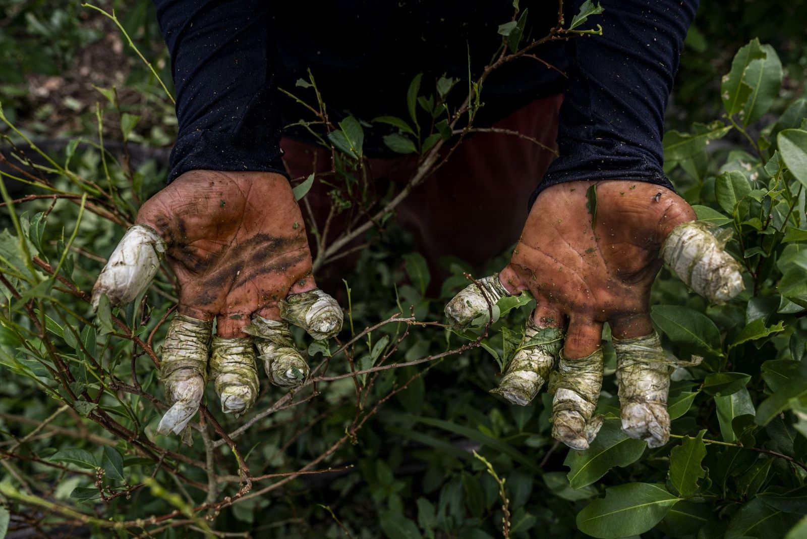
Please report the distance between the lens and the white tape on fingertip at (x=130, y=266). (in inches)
18.6 in or so.

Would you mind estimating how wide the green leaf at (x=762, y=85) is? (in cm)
Around 2.7 cm, I'd say.

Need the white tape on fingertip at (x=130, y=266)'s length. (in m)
My estimate is 0.056 m.

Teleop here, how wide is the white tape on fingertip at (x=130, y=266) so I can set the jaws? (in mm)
Around 27 mm across.

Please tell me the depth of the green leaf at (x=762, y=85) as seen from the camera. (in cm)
59.3 cm or so.

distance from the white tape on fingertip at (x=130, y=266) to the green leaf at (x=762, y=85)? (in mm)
Somewhere around 456 mm.

